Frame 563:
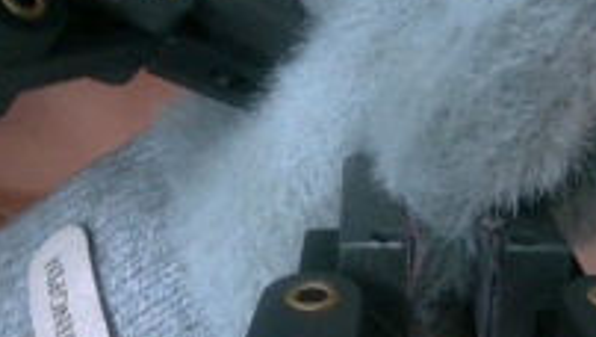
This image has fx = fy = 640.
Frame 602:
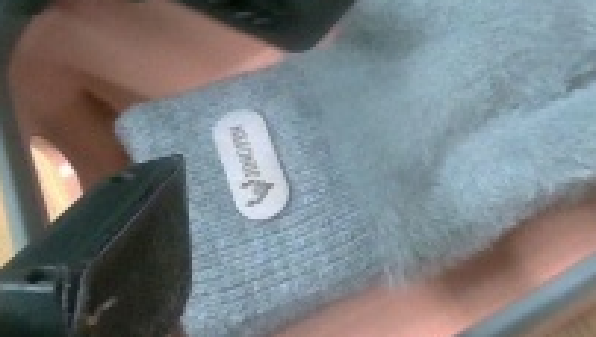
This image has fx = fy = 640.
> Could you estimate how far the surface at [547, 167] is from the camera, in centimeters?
approx. 18 centimeters
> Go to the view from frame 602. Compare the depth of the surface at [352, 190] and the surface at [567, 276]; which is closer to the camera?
the surface at [567, 276]
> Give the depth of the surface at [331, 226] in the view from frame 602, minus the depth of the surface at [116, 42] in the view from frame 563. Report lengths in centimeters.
9 centimeters
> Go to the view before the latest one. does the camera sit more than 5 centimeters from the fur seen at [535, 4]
yes
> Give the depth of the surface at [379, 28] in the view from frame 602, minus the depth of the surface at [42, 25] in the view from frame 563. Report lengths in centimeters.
13 centimeters
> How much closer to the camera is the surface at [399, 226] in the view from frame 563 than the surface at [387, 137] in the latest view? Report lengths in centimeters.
11 centimeters
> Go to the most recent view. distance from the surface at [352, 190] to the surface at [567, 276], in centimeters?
approx. 7 centimeters
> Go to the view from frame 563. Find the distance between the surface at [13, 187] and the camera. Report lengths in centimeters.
approx. 21 centimeters
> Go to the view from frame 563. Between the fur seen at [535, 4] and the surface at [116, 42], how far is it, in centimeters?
approx. 6 centimeters
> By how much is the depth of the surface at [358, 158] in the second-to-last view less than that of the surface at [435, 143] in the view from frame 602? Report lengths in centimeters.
9 centimeters
